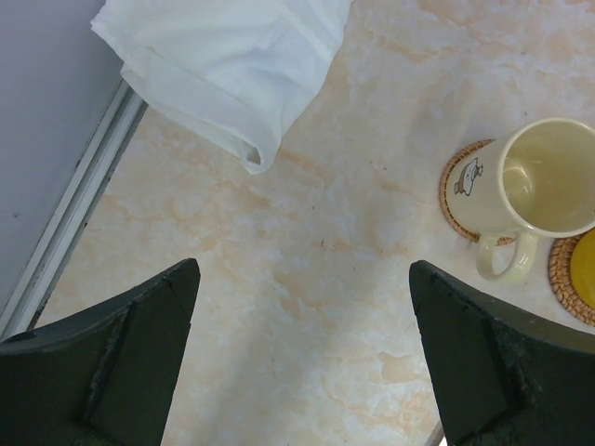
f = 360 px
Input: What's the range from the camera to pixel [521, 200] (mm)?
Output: Roughly 334 millimeters.
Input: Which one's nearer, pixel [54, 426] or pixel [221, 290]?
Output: Pixel [54, 426].
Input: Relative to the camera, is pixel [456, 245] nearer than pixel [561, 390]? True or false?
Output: False.
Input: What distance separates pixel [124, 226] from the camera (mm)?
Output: Roughly 348 millimeters.
